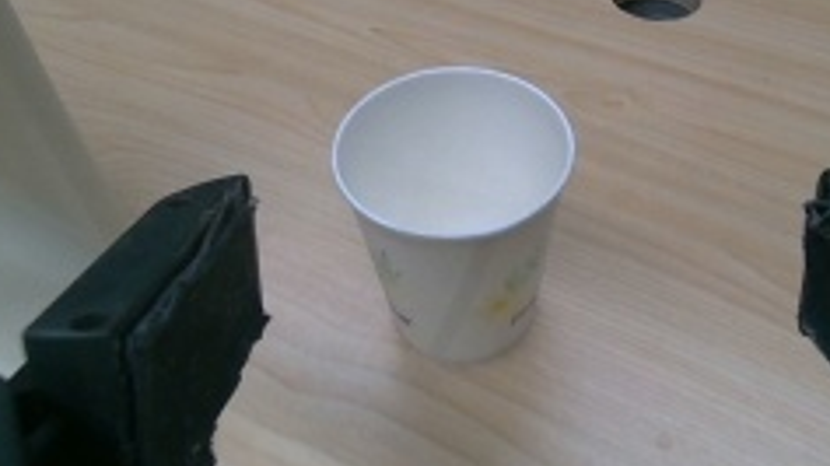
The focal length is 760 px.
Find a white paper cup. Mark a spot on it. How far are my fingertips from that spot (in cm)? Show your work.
Where the fingertips would meet: pixel (524, 205), depth ≈ 11.2 cm
White paper cup: pixel (453, 152), depth ≈ 26.1 cm
Ahead = object depth − fingertip depth = 26.1 − 11.2 = 14.9 cm
Right of the fingertips ≈ -1.3 cm
Down from the fingertips ≈ -0.9 cm
Straight-line distance = √(ahead² + right² + down²) = √(14.9² + (-1.3)² + (-0.9)²) = 15.0 cm
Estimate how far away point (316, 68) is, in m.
0.390
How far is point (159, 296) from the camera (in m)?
0.071
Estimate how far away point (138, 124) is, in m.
0.364
